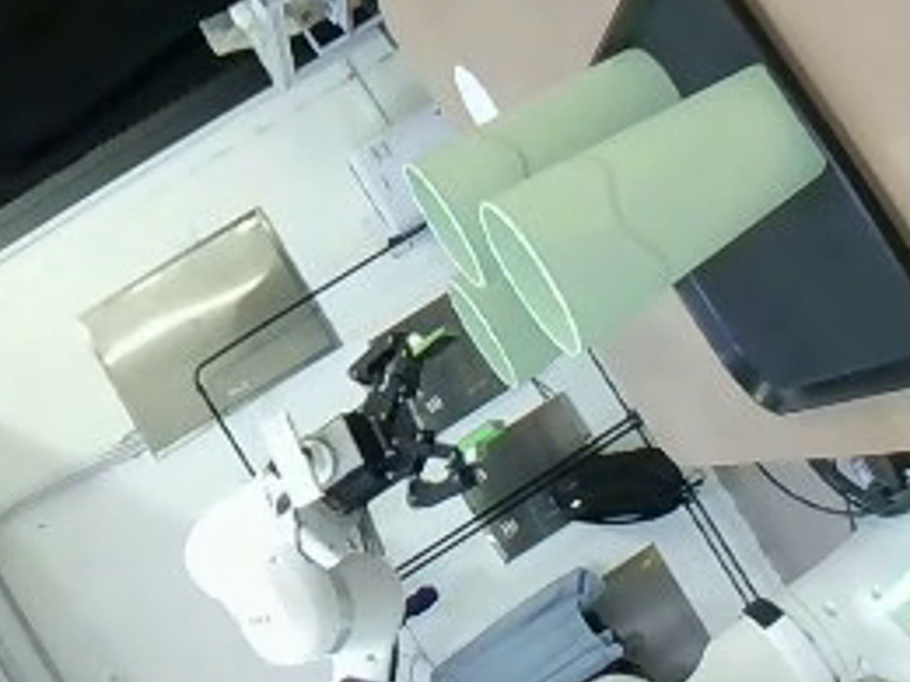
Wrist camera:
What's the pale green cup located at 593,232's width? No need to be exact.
7 centimetres.

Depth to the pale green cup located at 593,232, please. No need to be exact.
57 centimetres.

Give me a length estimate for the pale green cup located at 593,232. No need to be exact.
16 centimetres.

